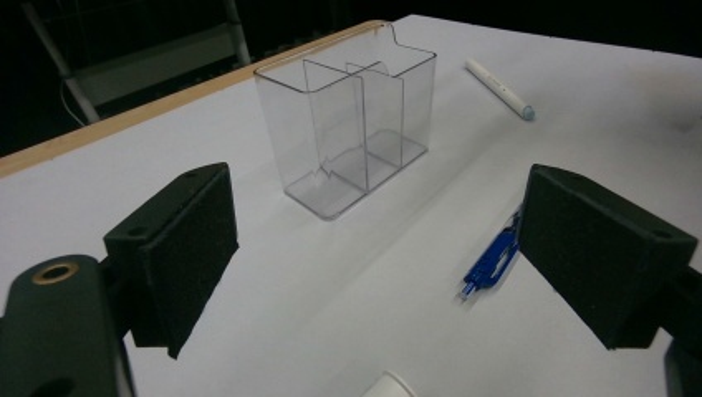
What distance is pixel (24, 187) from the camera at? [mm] 332 millimetres.
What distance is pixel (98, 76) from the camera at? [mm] 1481 millimetres.
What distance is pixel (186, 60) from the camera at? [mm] 1696 millimetres.
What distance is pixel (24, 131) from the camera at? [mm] 1410 millimetres.
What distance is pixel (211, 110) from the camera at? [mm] 425 millimetres.
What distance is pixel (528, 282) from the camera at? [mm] 216 millimetres.
